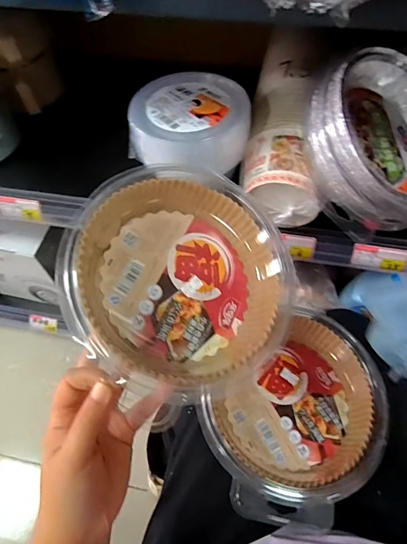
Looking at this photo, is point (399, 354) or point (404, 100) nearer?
point (399, 354)

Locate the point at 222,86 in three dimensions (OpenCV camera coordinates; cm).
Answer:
(2.4, -23.5, 47.3)

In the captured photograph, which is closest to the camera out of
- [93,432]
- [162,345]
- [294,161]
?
[93,432]

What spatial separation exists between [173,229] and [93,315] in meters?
0.131

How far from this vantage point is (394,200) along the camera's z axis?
385mm

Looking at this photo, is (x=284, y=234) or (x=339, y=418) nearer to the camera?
(x=339, y=418)

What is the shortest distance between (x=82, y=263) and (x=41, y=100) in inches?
19.26

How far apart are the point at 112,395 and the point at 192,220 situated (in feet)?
0.634

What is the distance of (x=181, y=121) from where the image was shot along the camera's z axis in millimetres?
446

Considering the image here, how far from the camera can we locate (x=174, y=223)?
1.288 feet

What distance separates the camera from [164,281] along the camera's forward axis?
0.371 meters

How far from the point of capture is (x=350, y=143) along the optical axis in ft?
1.214

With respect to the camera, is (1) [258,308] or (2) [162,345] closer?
(2) [162,345]

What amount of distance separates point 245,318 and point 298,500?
0.611 ft

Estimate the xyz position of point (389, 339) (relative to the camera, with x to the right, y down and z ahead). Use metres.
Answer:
(0.148, 0.054, 0.304)

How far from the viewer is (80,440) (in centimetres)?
28.3

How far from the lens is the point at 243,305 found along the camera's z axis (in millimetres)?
396

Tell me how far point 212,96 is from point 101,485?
0.430 m

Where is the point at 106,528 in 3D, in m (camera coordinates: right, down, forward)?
(-0.074, 0.195, 0.295)

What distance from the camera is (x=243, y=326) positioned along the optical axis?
0.386 m

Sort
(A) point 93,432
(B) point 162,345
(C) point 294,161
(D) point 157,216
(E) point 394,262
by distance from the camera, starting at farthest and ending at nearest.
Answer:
(E) point 394,262 → (C) point 294,161 → (D) point 157,216 → (B) point 162,345 → (A) point 93,432

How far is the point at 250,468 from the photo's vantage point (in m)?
0.386

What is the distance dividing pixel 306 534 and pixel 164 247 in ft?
1.014
